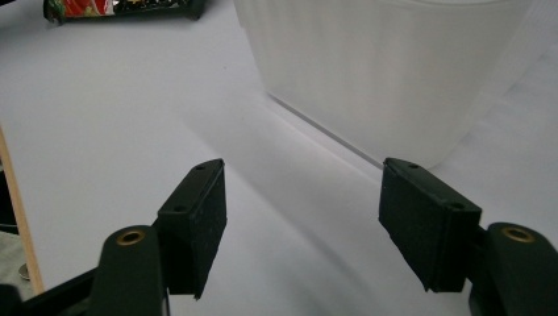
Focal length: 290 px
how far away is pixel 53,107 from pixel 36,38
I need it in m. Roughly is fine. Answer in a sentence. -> The real-world distance between pixel 36,38 and pixel 53,107 is approximately 0.16 meters.
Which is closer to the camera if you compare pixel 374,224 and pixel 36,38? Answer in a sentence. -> Between pixel 374,224 and pixel 36,38, the lens is nearest to pixel 374,224.
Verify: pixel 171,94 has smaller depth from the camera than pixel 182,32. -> yes
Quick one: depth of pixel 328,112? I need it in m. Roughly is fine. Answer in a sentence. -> From where the picture was taken, pixel 328,112 is about 0.16 meters away.
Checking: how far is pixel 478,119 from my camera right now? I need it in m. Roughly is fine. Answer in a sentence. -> The image puts pixel 478,119 at a depth of 0.17 meters.
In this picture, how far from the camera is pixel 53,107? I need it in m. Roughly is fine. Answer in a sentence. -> The z-distance from the camera to pixel 53,107 is 0.24 meters.
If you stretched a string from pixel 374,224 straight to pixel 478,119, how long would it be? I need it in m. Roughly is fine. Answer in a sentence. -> The segment joining pixel 374,224 and pixel 478,119 has a length of 0.09 meters.
